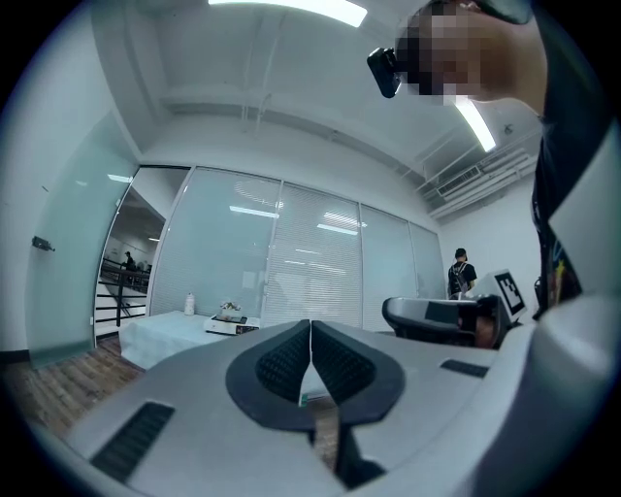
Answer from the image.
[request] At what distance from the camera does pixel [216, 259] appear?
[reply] About 124.5 cm from the camera.
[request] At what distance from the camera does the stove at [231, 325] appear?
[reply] About 76.1 cm from the camera.
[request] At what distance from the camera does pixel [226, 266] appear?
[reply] About 126.0 cm from the camera.
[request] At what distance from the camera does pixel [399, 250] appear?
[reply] About 205.4 cm from the camera.
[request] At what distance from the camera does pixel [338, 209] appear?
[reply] About 187.2 cm from the camera.
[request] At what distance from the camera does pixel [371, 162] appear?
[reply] About 246.5 cm from the camera.
